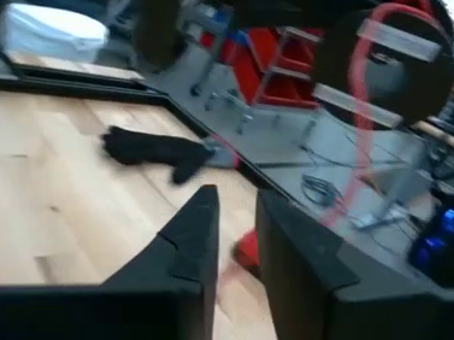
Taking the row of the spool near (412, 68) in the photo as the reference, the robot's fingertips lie below it.
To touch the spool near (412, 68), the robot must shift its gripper 0.087 meters to the right, 0.022 meters up and 0.085 meters forward.
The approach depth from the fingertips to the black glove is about 0.396 meters.
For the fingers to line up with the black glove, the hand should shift 0.103 meters to the left.
